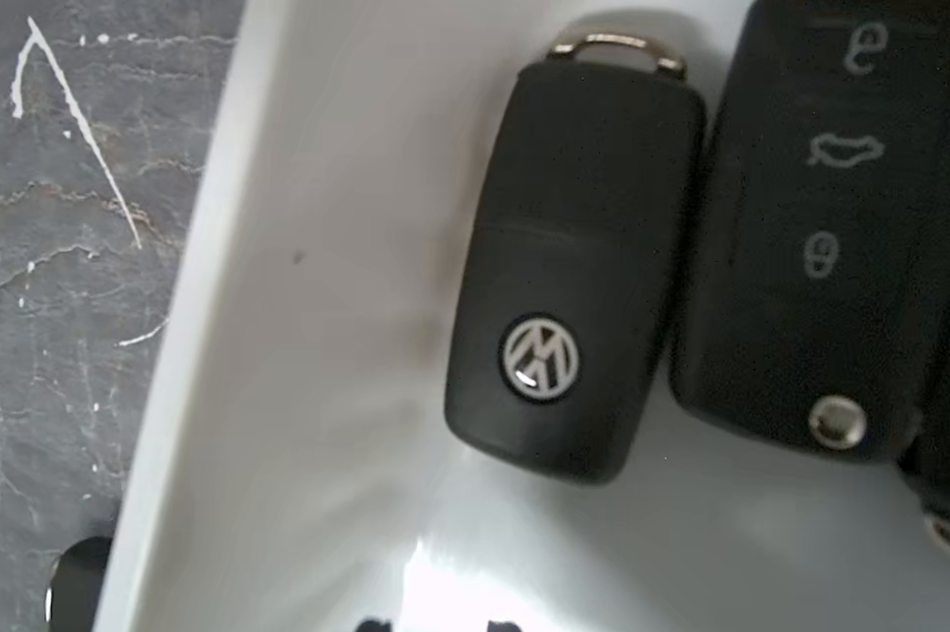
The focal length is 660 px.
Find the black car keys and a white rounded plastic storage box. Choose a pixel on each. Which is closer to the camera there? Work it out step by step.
Black car keys: pixel (567, 296), depth ≈ 10.4 cm
White rounded plastic storage box: pixel (240, 211), depth ≈ 7.3 cm
Depths: 7.3 < 10.4
Closer to the camera: white rounded plastic storage box
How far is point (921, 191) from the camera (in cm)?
8.6
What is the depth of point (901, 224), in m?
0.087
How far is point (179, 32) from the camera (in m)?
0.158
